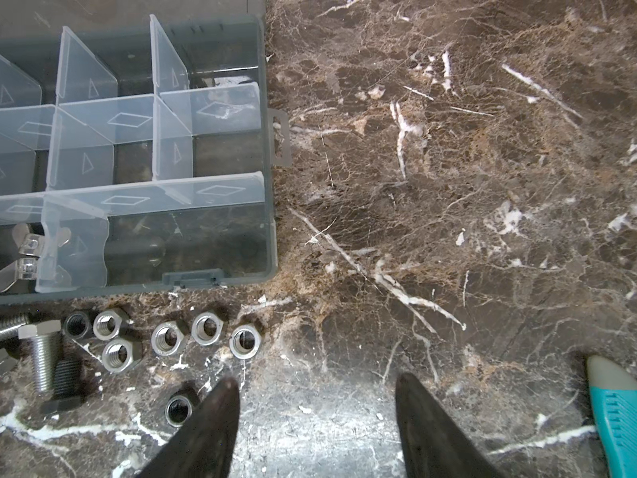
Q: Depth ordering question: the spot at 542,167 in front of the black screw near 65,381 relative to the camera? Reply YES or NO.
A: NO
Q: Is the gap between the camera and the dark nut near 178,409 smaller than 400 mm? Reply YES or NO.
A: YES
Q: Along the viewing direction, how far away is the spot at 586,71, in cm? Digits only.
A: 25.2
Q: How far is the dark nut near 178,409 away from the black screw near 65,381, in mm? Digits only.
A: 87
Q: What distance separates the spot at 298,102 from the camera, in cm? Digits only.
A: 25.3
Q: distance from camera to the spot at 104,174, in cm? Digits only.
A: 23.1
